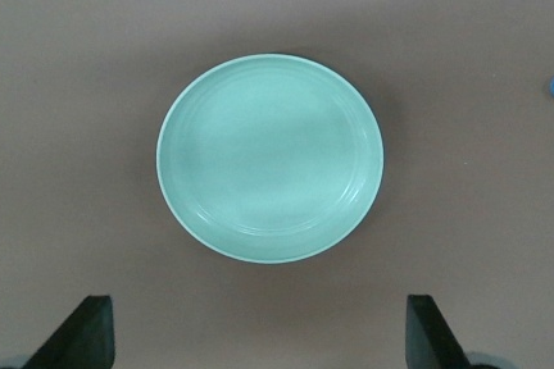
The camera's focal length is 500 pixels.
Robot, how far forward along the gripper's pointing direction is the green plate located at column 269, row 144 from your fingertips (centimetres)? 28.9
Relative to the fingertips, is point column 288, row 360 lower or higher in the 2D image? Lower
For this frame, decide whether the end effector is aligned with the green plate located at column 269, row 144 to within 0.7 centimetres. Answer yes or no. No
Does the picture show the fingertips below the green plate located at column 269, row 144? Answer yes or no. Yes
